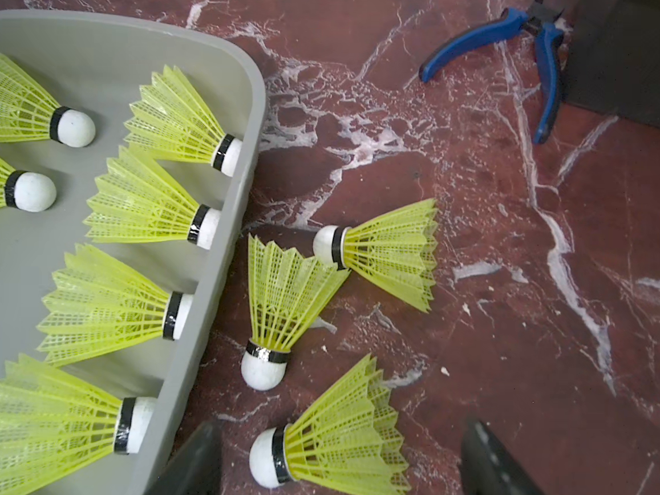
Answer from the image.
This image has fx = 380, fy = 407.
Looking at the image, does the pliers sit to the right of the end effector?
yes

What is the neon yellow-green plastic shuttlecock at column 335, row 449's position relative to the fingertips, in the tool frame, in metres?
left by 0.003 m, down by 0.082 m and forward by 0.054 m

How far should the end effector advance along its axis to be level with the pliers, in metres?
roughly 0.311 m

